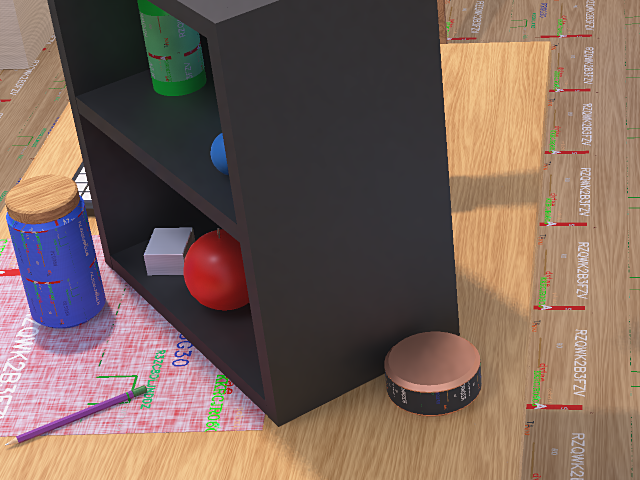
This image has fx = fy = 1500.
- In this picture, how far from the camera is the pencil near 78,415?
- Around 4.4 feet
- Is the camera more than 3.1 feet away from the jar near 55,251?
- Yes
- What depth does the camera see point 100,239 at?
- Around 5.1 feet
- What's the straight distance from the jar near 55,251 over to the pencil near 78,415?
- Around 0.5 feet
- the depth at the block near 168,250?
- Around 4.9 feet
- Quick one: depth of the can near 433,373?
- Around 4.3 feet
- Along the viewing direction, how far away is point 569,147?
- Around 10.1 feet
